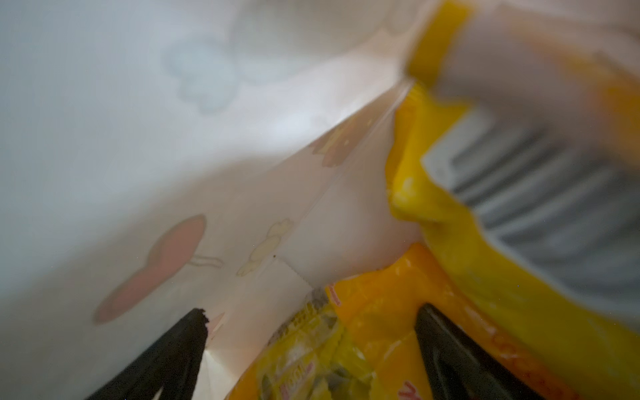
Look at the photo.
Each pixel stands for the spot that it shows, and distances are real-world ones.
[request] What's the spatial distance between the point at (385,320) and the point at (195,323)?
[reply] roughly 0.079 m
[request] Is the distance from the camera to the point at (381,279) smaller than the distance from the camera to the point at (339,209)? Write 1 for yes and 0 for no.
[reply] 1
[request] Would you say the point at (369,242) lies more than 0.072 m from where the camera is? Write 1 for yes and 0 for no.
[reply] 1
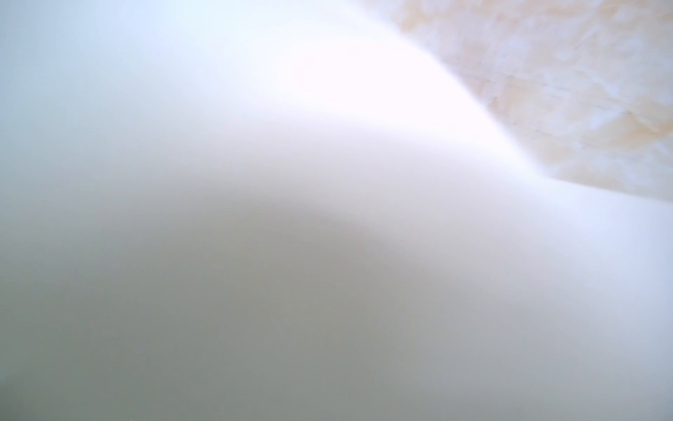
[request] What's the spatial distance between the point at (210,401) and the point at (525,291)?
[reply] roughly 0.328 m
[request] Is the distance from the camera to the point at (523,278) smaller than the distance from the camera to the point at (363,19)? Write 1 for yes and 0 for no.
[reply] 1
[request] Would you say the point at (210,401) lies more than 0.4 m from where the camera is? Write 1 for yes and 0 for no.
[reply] 0
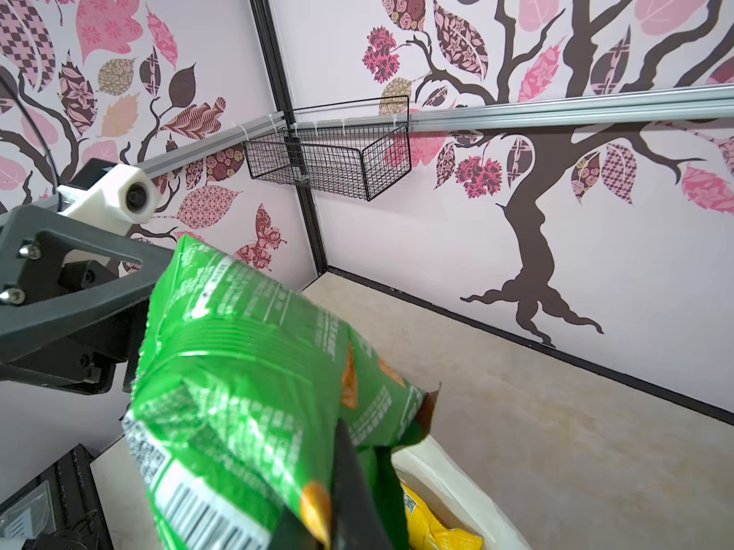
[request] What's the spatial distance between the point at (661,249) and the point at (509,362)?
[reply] roughly 0.285 m
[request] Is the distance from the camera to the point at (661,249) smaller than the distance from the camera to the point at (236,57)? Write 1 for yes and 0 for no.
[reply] 1
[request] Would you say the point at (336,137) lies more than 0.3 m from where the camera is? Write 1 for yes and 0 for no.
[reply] 1
